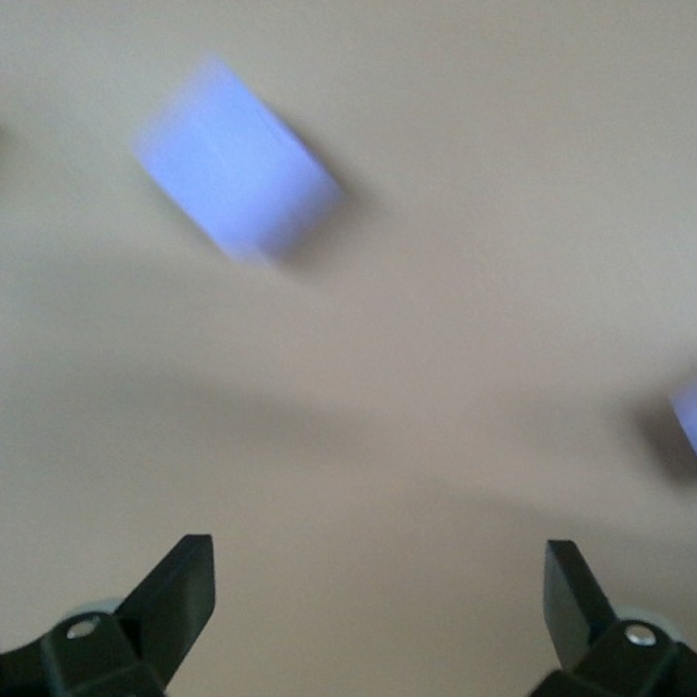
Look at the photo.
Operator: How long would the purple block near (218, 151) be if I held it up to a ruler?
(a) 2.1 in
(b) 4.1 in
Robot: b
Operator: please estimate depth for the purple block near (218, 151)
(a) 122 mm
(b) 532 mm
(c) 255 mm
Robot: c
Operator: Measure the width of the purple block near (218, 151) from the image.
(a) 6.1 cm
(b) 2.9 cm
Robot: a
